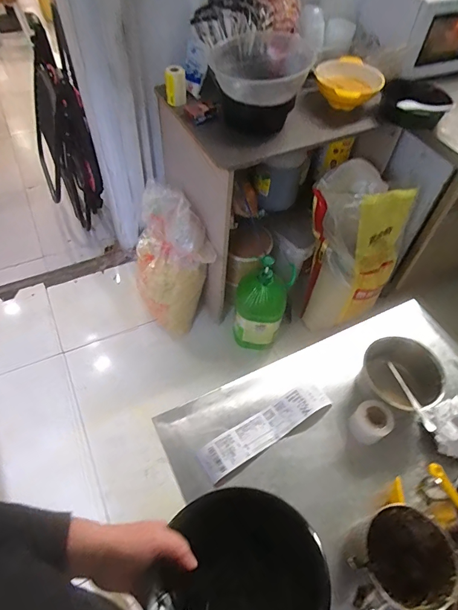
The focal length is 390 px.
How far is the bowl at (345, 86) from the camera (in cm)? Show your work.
Endpoints: (316, 81), (385, 81)
Physical span ≈ 22.6 cm
Span in pixels = 385 - 316 = 69 px
Depth = focal length * physical span / span in pixels = 390 * 22.6 / 69 = 127.7 cm
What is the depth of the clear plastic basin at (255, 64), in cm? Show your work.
Endpoints: (208, 61), (315, 61)
Physical span ≈ 30.2 cm
Span in pixels = 315 - 208 = 107 px
Depth = focal length * physical span / span in pixels = 390 * 30.2 / 107 = 110.1 cm
